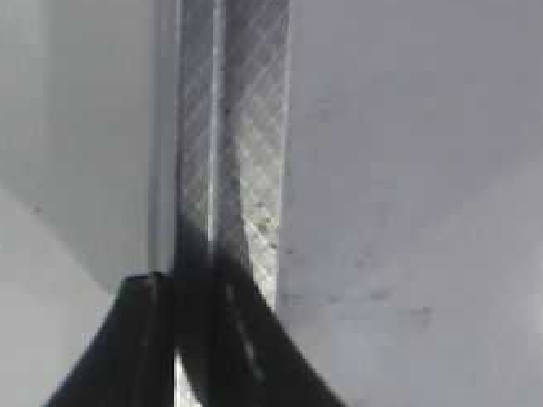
Q1. The spot at 214,79 is how far from the camera?
A1. I'd say 11.4 cm.

Q2. 16 cm: is the spot at 297,23 farther than that from the camera?
A2. No

Q3. In this picture, how far from the camera is the spot at 387,330?
A3. Roughly 14.1 cm.

Q4. Depth reading at the spot at 479,171?
A4. Looks like 13.2 cm.

Q5. I'd like the distance from the camera to the spot at 287,301.
A5. Approximately 13.3 cm.

Q6. What's the distance to the spot at 182,163 from the camera position?
A6. 11.9 cm or so.

Q7. distance from camera to the spot at 443,158?
A7. Close to 12.9 cm.

